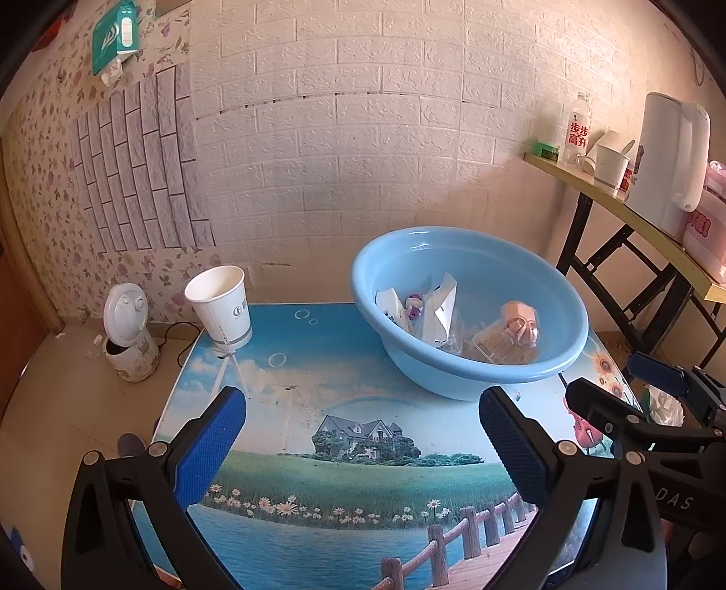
Query: Which one is deeper in the image, the point at (213, 463) or the point at (512, 334)? Return JSON.
Result: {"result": "point at (512, 334)"}
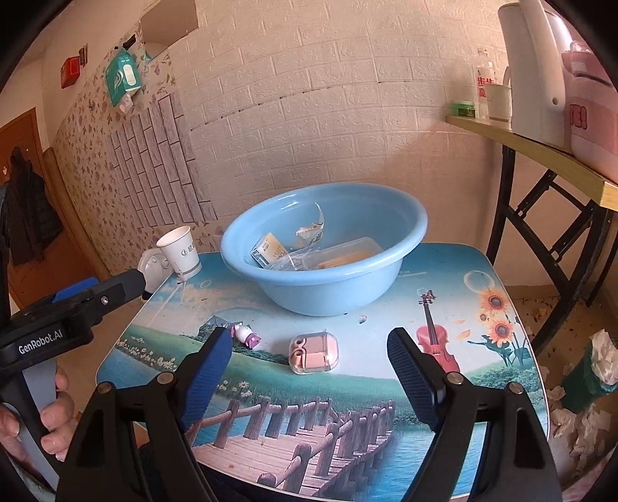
Query: Which one is deeper in the image, the point at (292, 382) or the point at (436, 307)? Return JSON.
Result: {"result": "point at (436, 307)"}
